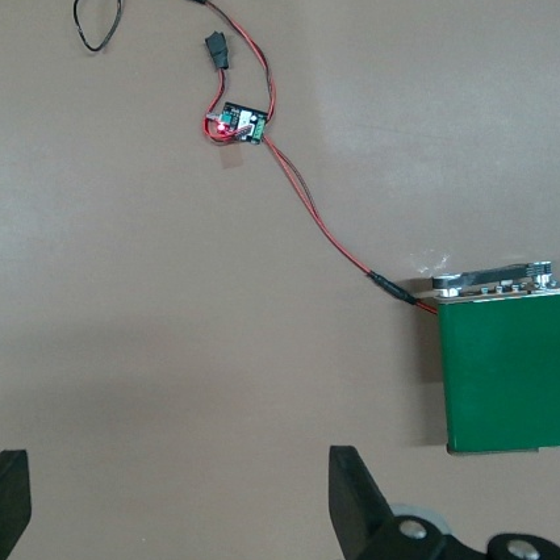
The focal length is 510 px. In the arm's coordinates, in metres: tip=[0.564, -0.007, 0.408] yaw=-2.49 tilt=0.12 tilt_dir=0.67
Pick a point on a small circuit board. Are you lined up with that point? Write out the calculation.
Small circuit board: at (238, 117)
Spot straight below the gripper: (250, 288)
Offset right in the image ≈ -0.008 m
Offset up in the image ≈ 0.189 m
Image right, in the arm's axes = (cos(yaw), sin(yaw)) = (cos(-2.49), sin(-2.49)) = (-0.795, -0.606)
Image up, in the arm's axes = (-sin(yaw), cos(yaw)) = (0.606, -0.795)
Move = offset right × image right + offset up × image up = -0.008 × (-0.795, -0.606) + 0.189 × (0.606, -0.795) = (0.121, -0.145) m
Target = tip + move = (0.564, -0.007) + (0.121, -0.145) = (0.685, -0.152) m
Distance to move = √(0.121² + (-0.145)²) = 0.189 m
Lined up (within 0.02 m)? 0.189 ≥ 0.02, so no
